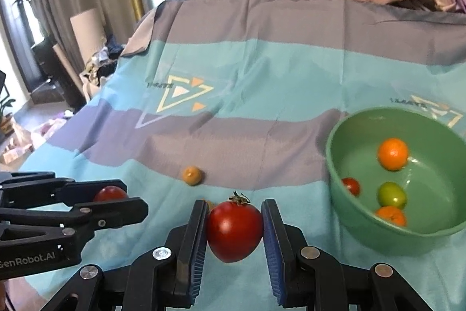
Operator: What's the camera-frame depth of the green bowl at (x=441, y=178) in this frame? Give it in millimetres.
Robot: 247mm.
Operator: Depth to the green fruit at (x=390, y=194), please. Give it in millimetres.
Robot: 243mm.
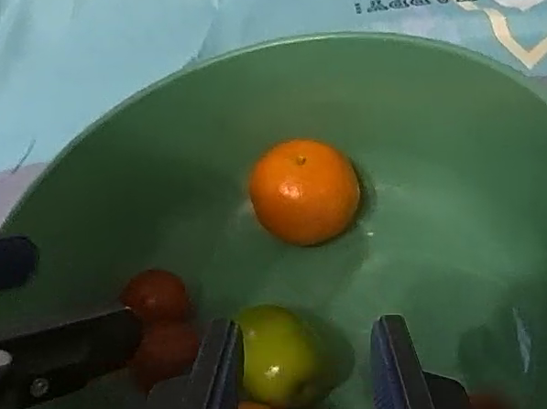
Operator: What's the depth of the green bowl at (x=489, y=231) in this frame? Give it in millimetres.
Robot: 212mm.
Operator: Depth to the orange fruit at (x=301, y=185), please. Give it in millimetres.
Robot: 228mm.
